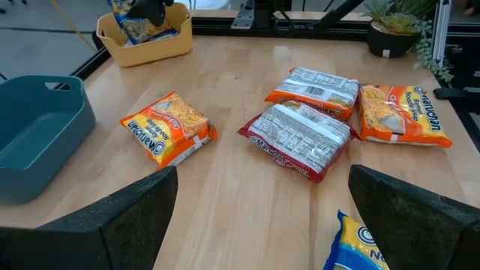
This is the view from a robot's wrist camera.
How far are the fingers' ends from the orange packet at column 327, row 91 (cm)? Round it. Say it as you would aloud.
Thirty-three centimetres

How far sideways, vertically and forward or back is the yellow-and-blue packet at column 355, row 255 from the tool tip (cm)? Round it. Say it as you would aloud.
Nine centimetres right, then twelve centimetres down, then eight centimetres forward

